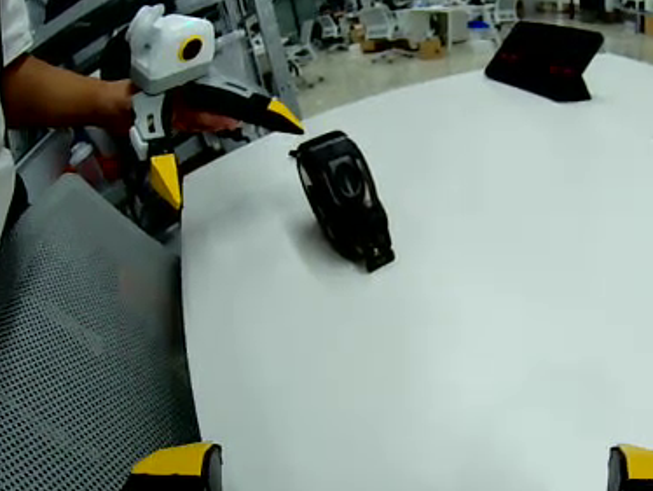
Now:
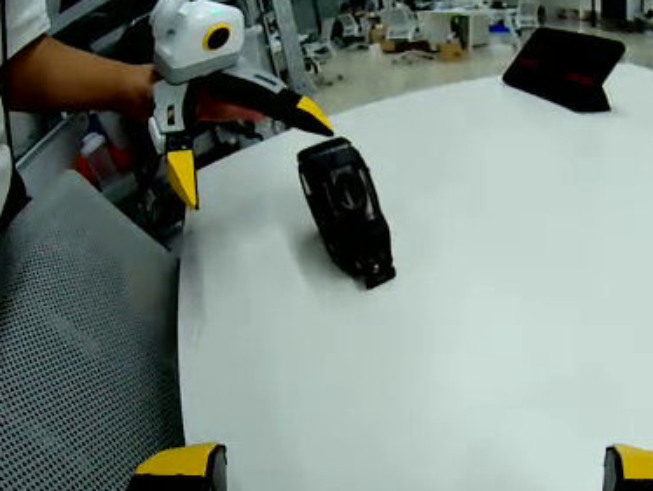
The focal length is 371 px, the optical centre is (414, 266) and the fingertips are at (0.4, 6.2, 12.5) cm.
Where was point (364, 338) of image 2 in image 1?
[362, 326]
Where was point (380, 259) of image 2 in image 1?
[379, 242]
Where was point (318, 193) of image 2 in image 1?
[317, 183]
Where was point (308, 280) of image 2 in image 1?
[308, 267]
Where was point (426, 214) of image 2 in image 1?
[420, 202]
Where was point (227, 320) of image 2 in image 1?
[233, 308]
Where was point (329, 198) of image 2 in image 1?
[329, 187]
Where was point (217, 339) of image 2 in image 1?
[220, 332]
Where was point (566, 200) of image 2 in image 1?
[554, 184]
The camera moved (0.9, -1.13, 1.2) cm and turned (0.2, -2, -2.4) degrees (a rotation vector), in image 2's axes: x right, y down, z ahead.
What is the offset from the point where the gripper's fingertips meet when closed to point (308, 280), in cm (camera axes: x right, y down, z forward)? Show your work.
Match in image 1: (308, 267)
Lens distortion: small
With the camera's turn undone = (308, 267) rotated by (-0.2, 2, 2.4) degrees = (322, 264)
Shift in y = 264 − 280 = -16 px
Pixels from centre = 264 − 266 = -2 px
Depth = (focal length × move down − pixels from centre × move ahead) / shift = (371 × (-1.13) − (-2) × 1.2) / (-16) = (-419.23 − (-2.4)) / (-16) = -416.83 / (-16) = 26.1 cm
Right of the camera ≈ -7.7 cm
Down from the camera ≈ 1.0 cm
From the fingertips = (right, down, depth) − fingertips = (-7.7, 1.0, 26.1) − (0.4, 6.2, 12.5) = (-8.1, -5.2, 13.6) cm
Would the fingertips close on that exact spot? no
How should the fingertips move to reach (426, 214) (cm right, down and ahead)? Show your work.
Match in image 1: (420, 202)
Lens distortion: small
With the camera's turn undone = (420, 202) rotated by (-0.2, 2, 2.4) degrees = (436, 204)
Shift in x = 436 − 426 = 10 px
Pixels from centre = 436 − 414 = 22 px
Depth = (focal length × move right − pixels from centre × move ahead) / shift = (371 × 0.9 − 22 × 1.2) / 10 = (333.9 − 26.4) / 10 = 307.5 / 10 = 30.8 cm
Right of the camera = (x − centre x) × depth / focal length = (426 − 414) × 30.8 / 371 = 1.0 cm
Down from the camera = (y − centre y) × depth / focal length = (214 − 266) × 30.8 / 371 = -4.3 cm
From the fingertips = (right, down, depth) − fingertips = (1.0, -4.3, 30.8) − (0.4, 6.2, 12.5) = (0.6, -10.5, 18.3) cm
Would the fingertips close on that exact spot? no
